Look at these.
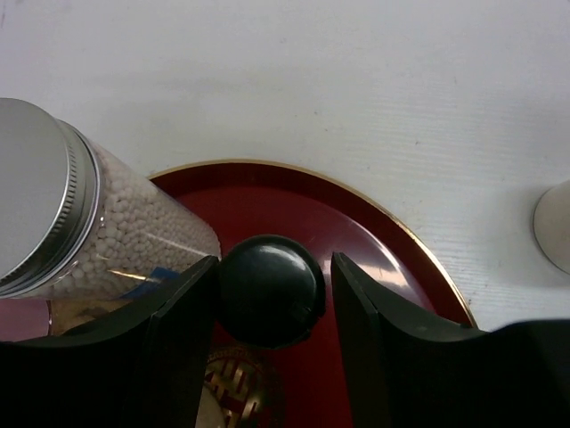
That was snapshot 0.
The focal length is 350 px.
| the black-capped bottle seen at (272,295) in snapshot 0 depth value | 12.4 cm |
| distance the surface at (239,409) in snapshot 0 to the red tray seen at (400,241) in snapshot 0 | 14.3 cm |
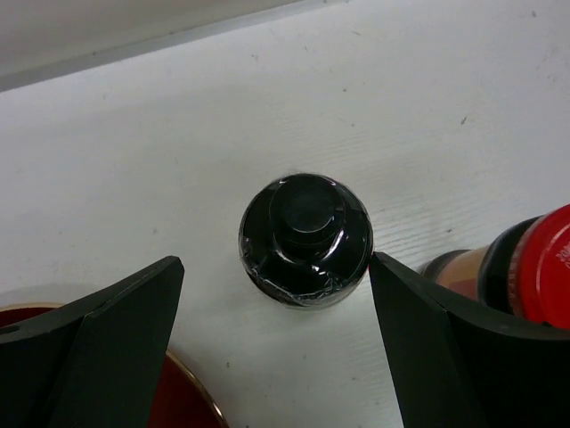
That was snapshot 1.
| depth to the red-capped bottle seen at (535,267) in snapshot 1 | 11.4 cm |
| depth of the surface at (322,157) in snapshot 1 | 27.4 cm |
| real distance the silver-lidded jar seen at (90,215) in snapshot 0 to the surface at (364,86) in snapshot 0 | 22.2 cm |
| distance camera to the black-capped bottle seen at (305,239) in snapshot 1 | 11.7 cm |
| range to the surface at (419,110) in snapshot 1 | 27.9 cm |
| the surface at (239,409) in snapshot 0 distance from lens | 21.4 cm |
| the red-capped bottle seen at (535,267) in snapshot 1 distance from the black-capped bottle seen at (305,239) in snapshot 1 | 7.6 cm |
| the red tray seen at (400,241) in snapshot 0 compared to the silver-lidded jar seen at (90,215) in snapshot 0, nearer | the silver-lidded jar |
